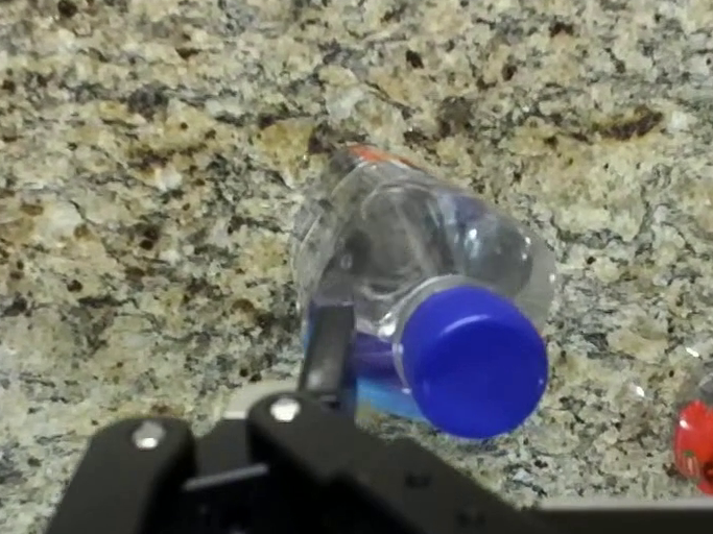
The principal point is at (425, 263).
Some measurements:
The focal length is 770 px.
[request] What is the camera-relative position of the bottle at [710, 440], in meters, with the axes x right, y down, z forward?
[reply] 0.126, 0.079, 0.339
